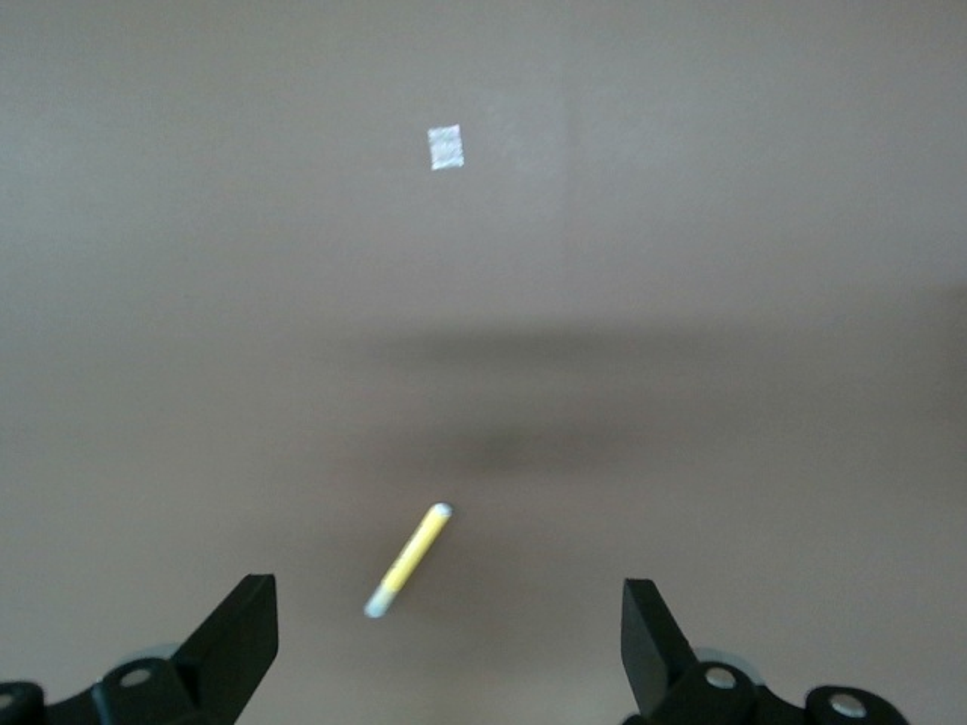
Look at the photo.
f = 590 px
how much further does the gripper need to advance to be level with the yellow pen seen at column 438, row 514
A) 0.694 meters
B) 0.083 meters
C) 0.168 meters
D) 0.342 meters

D

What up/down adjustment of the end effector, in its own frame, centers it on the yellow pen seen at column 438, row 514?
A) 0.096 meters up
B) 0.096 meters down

B

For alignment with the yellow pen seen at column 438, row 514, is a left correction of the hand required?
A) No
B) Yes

B

